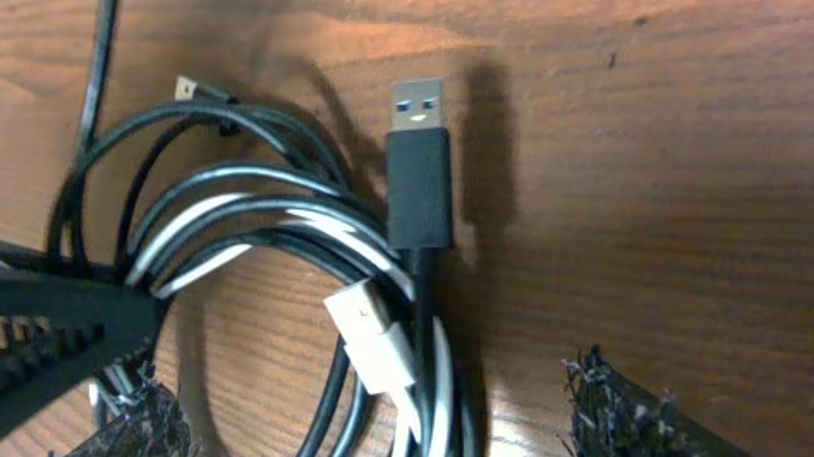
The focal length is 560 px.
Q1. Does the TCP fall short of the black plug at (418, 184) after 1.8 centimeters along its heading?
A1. Yes.

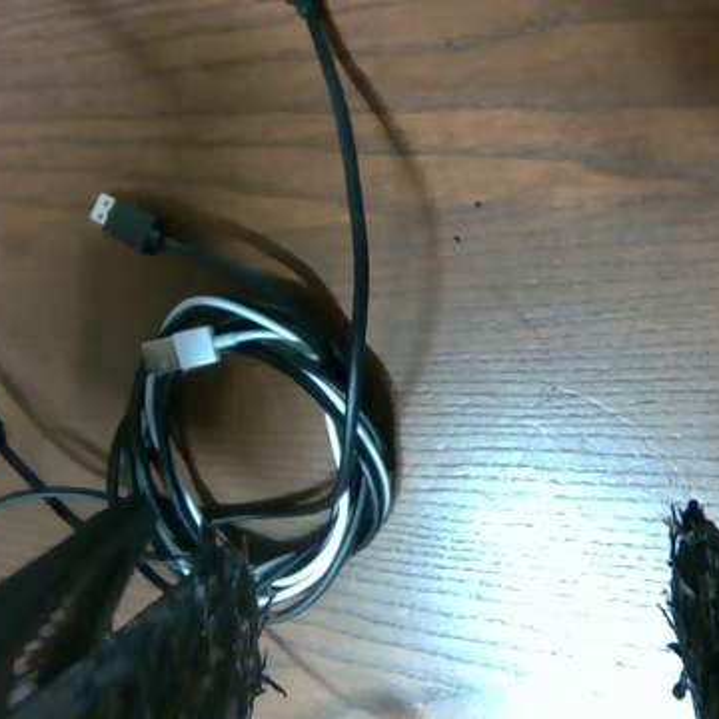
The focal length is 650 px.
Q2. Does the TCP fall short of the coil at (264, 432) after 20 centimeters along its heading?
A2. No.

